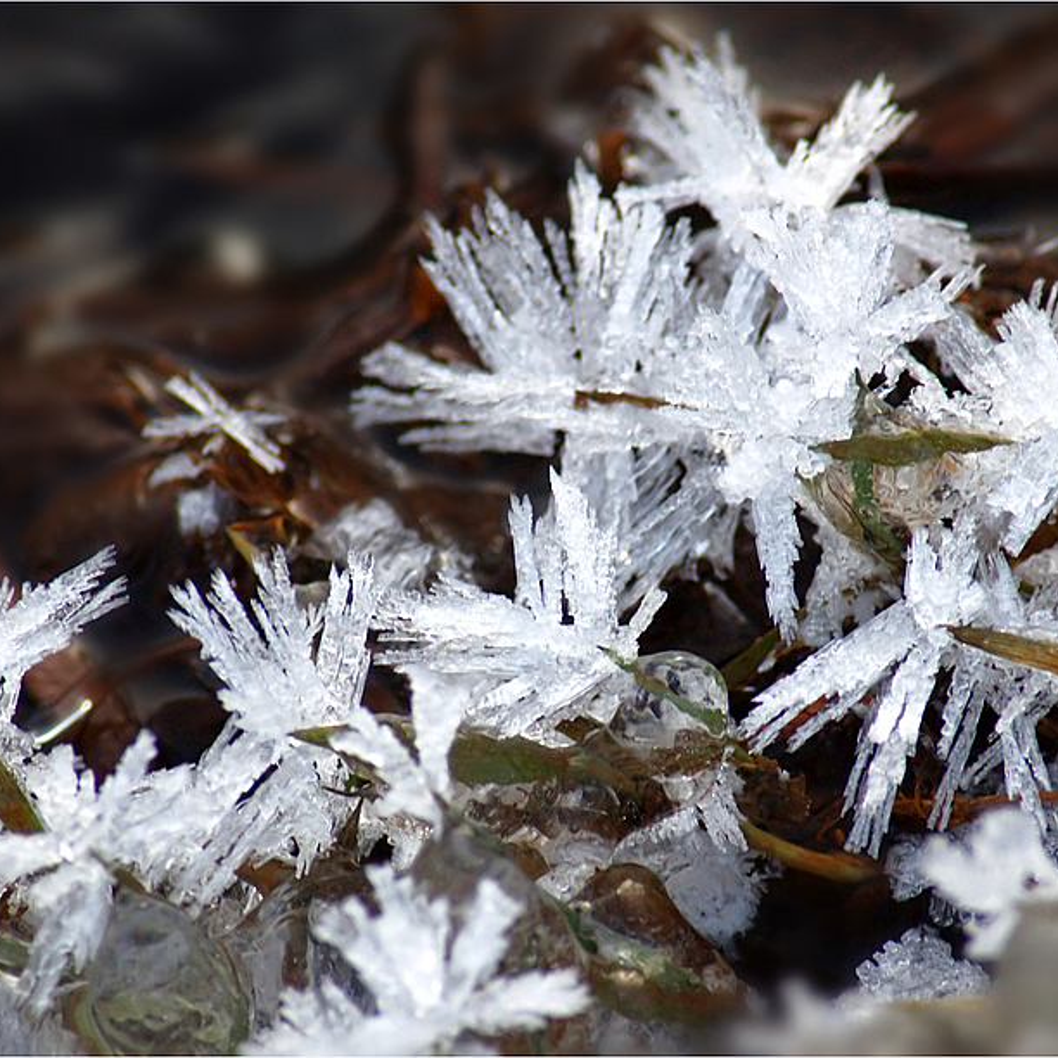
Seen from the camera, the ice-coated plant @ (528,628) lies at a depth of 3.5in.
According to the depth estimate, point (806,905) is 3.7in from the camera.
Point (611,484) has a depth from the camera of 4.1in.
